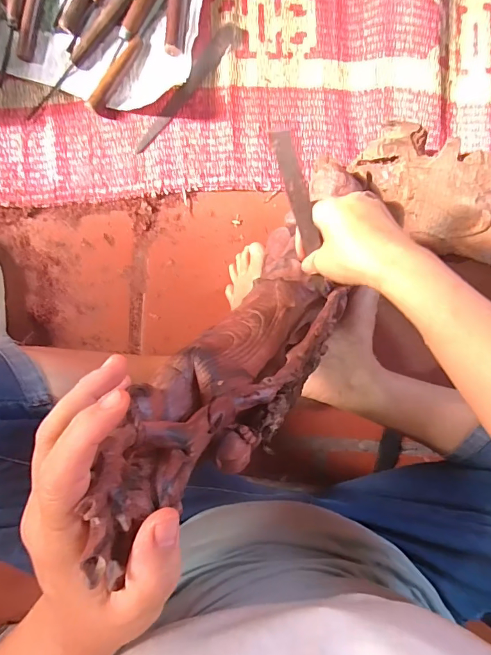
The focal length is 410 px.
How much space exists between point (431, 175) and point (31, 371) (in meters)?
0.47

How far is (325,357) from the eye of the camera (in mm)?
483

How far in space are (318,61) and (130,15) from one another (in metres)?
0.24

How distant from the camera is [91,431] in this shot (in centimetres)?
17.6

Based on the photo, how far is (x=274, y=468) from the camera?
23.31 inches

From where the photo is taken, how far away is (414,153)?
465mm

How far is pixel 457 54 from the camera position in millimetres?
530

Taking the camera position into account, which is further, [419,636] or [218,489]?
[218,489]

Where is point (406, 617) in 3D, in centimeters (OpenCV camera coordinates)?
(8.4, 15.2, 21.8)

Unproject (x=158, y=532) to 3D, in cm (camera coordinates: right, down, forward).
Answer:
(-3.7, 8.7, 17.6)

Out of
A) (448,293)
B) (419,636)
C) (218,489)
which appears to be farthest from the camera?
(218,489)

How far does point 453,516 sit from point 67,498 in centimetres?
38.3

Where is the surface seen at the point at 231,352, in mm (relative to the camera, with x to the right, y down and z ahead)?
(-11, 19, 318)

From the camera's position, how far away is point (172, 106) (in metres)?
0.53

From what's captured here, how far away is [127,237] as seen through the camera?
55.1cm

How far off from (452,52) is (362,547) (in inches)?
23.28

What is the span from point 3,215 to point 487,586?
690mm

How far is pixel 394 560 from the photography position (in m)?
0.37

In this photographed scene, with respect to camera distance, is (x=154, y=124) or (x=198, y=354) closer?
(x=198, y=354)

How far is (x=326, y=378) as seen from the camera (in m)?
0.48

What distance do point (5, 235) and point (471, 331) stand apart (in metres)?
0.55

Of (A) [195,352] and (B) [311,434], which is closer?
(A) [195,352]

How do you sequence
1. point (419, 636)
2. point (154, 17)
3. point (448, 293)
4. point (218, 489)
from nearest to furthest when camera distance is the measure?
point (419, 636) → point (448, 293) → point (218, 489) → point (154, 17)
